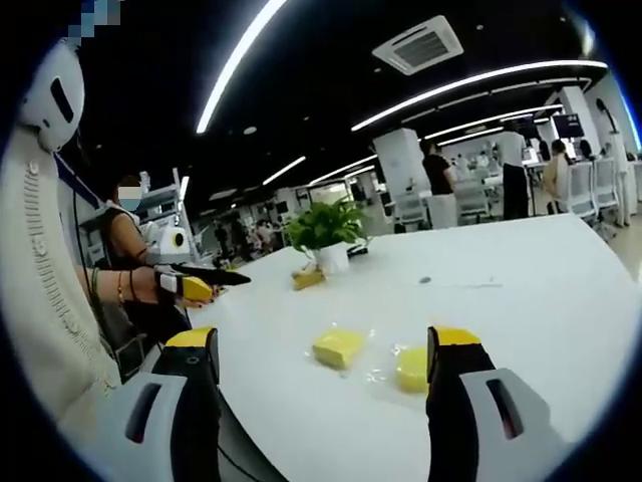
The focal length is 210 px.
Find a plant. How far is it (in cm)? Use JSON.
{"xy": [326, 225], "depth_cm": 87.7}
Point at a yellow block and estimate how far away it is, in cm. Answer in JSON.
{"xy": [335, 348], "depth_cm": 36.7}
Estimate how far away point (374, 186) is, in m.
5.444
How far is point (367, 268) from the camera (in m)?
0.870
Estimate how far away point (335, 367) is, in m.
0.364
